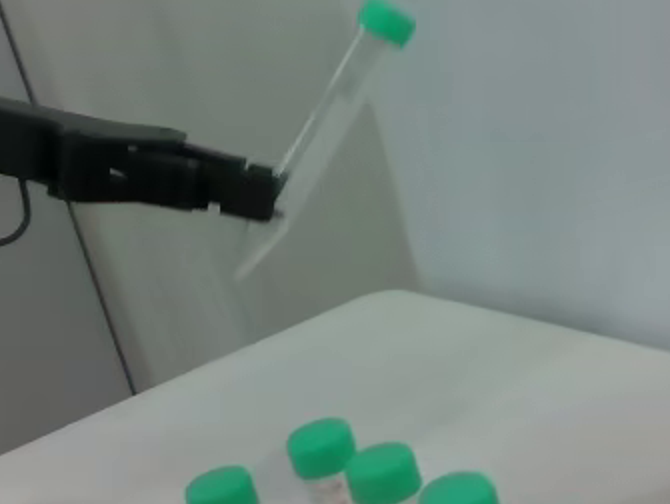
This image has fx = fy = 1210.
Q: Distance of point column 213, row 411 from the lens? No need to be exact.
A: 81 centimeters
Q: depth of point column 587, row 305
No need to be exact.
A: 76 centimeters
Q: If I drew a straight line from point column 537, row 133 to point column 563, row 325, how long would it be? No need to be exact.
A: 13 centimeters
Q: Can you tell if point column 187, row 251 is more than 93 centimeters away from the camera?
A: Yes
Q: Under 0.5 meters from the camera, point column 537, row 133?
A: No
